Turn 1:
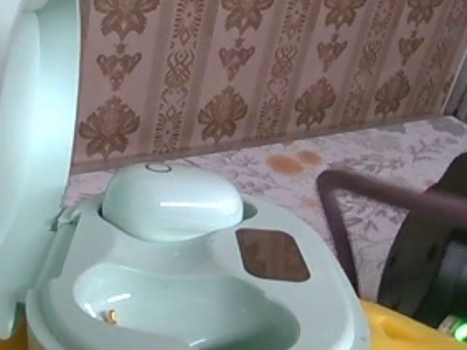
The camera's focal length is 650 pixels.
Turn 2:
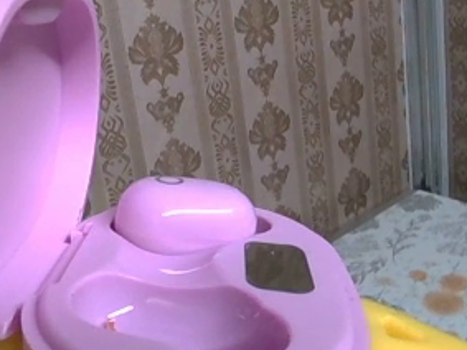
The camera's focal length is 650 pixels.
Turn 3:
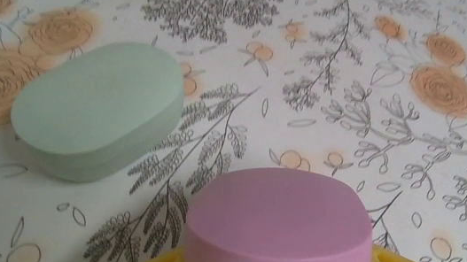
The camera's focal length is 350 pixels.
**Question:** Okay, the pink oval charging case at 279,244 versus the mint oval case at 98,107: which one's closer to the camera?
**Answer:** The pink oval charging case.

